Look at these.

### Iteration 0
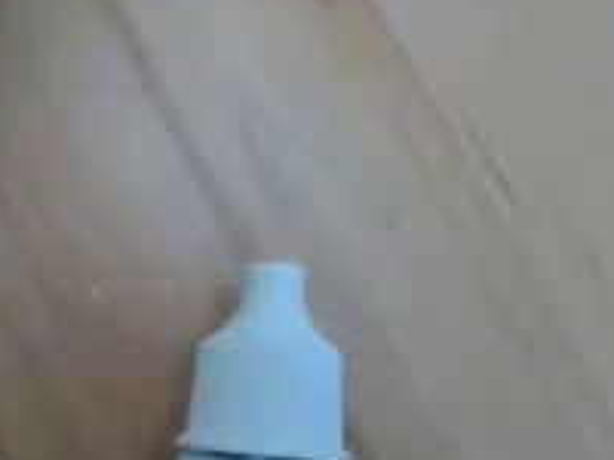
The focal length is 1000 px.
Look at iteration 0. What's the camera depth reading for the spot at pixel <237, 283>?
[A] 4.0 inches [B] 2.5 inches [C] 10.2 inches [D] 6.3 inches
A

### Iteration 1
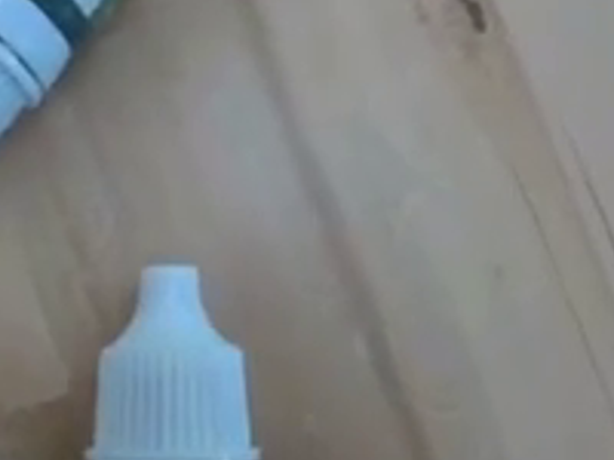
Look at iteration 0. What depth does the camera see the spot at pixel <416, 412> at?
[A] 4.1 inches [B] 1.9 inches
A

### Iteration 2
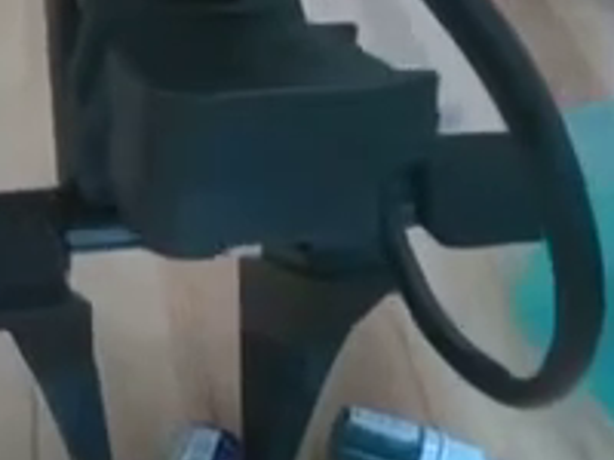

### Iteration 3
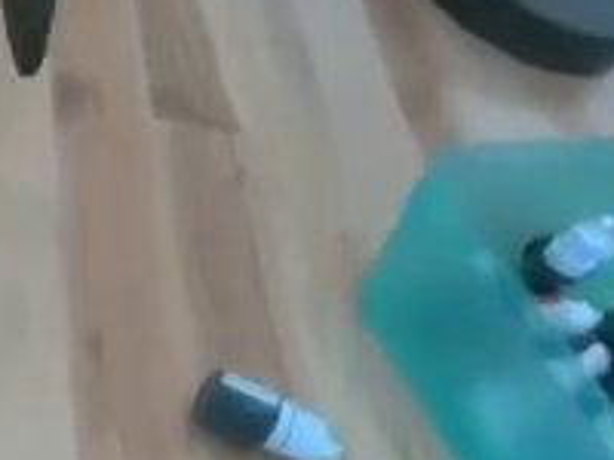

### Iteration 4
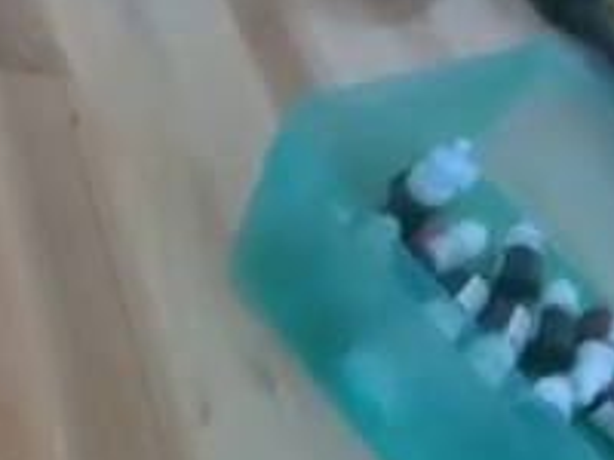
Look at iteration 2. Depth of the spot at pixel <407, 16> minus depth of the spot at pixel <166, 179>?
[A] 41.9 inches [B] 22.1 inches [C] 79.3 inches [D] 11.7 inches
D
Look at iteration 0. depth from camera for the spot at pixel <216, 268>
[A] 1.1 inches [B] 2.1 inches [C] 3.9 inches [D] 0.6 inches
C
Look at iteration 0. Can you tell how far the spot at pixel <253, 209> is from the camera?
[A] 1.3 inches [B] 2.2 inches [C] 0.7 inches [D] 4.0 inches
D
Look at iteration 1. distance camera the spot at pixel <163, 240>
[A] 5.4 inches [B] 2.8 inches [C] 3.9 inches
C
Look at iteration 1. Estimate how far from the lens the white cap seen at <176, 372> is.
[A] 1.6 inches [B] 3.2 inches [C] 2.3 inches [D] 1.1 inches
B
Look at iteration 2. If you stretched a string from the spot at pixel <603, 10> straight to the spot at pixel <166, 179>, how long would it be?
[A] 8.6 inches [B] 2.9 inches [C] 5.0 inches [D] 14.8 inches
D
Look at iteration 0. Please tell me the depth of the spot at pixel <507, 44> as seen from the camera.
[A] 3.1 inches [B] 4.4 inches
B
